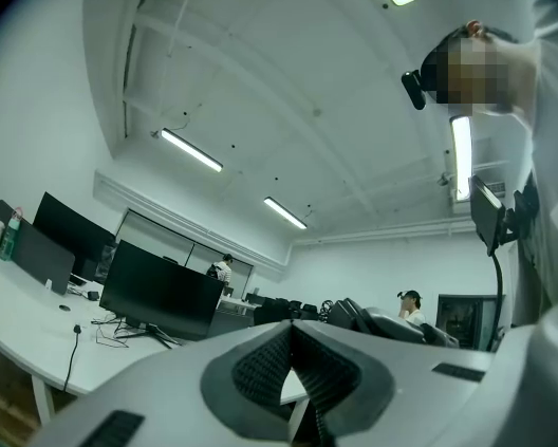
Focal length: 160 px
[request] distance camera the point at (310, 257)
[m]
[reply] 4.410 m
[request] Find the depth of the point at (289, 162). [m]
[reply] 2.946 m
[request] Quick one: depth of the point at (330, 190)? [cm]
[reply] 325.5 cm
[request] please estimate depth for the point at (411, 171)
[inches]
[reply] 85.2 in
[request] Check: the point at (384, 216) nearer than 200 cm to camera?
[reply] no
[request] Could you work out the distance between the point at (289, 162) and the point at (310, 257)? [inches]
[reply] 105.5 in
